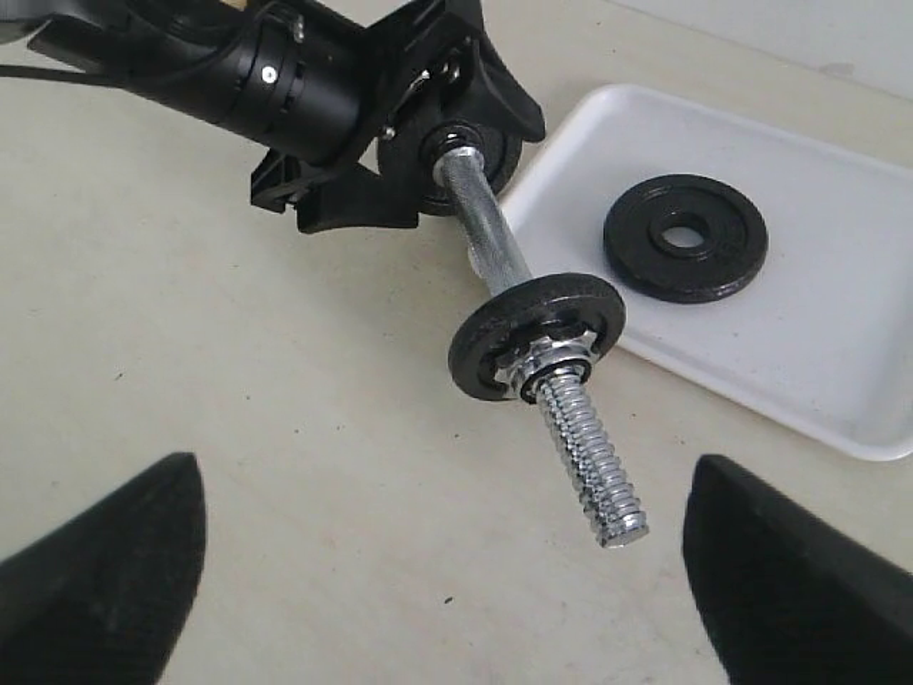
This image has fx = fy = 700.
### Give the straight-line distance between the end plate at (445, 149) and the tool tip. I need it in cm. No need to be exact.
about 32 cm

